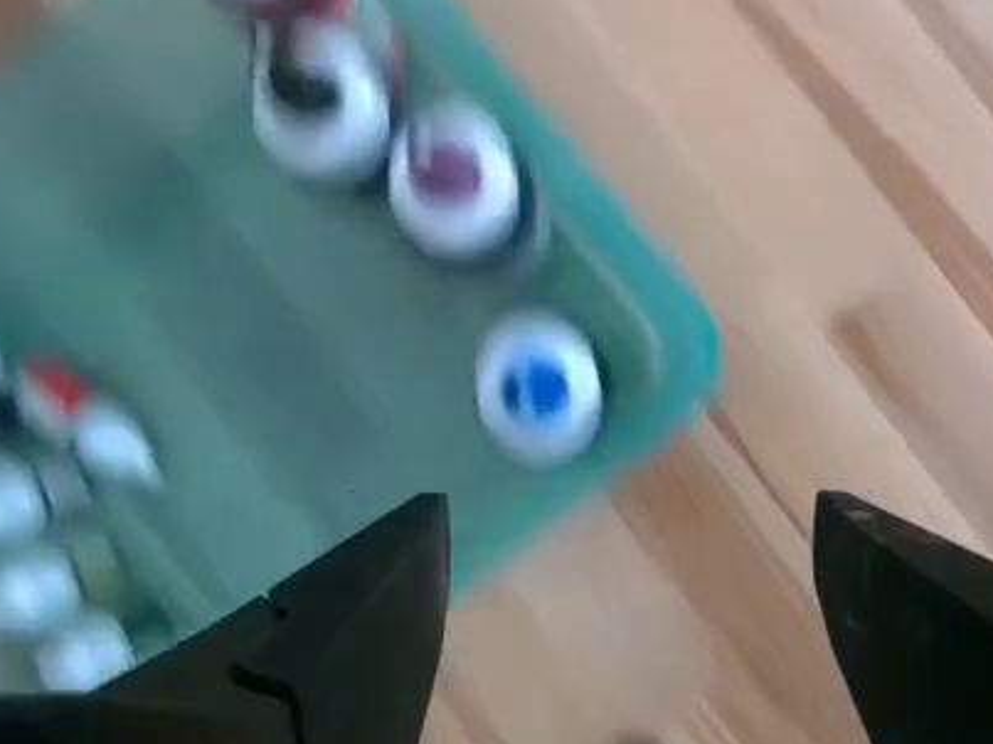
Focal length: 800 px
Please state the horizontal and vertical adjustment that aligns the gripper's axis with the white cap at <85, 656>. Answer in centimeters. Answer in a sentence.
In the gripper's frame, pointing the fingers straight at the white cap at <85, 656> calls for a shift of 15.5 cm left and 10.4 cm down.
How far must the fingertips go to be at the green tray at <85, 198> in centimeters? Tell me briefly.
25.6 cm.
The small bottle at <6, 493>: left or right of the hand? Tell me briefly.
Left, I think.
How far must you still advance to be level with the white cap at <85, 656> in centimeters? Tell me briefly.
Roughly 10.0 cm.
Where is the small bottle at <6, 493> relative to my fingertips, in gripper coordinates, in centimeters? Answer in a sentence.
Move the gripper 18.1 cm left, 6.0 cm down and 11.9 cm forward.
